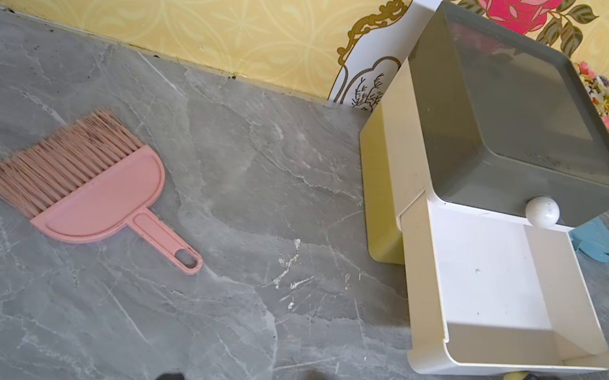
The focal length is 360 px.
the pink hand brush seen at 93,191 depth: 15.0 in.
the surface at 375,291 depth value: 16.7 in.
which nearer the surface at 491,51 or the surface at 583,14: The surface at 491,51.
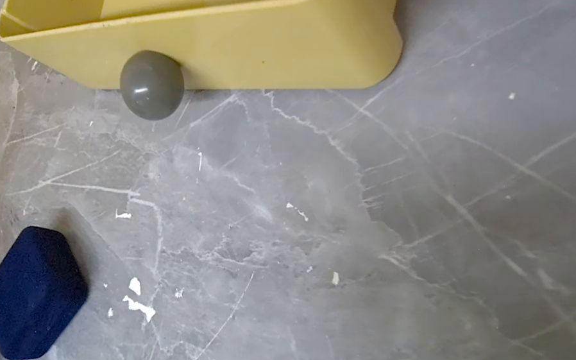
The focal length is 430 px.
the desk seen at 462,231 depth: 6.2 in.
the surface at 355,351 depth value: 6.3 in.
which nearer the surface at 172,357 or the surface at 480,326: The surface at 480,326.
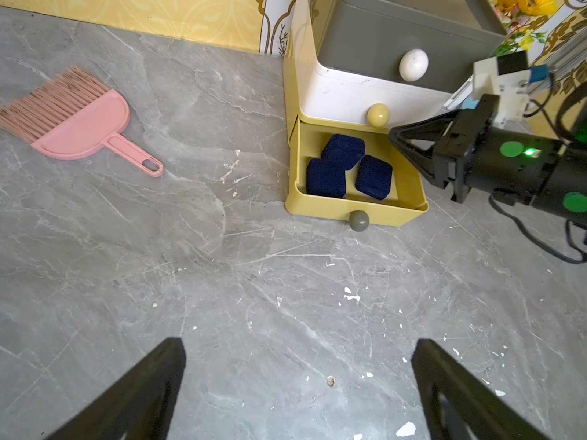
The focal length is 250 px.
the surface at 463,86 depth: 12.1 in.
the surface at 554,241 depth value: 19.2 in.
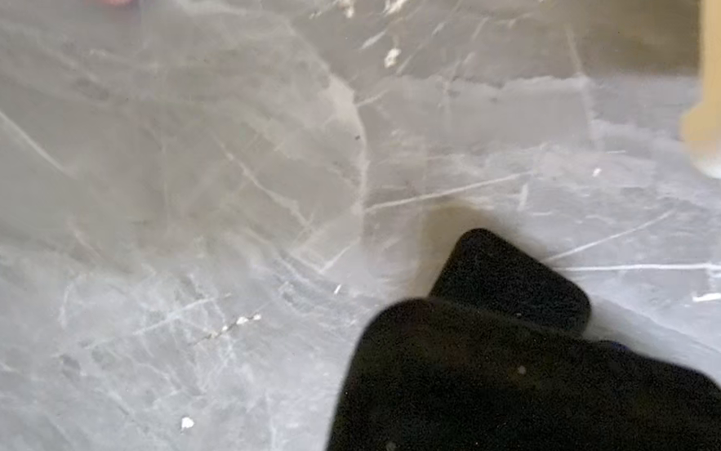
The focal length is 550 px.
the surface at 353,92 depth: 9.3 in.
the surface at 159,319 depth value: 9.2 in.
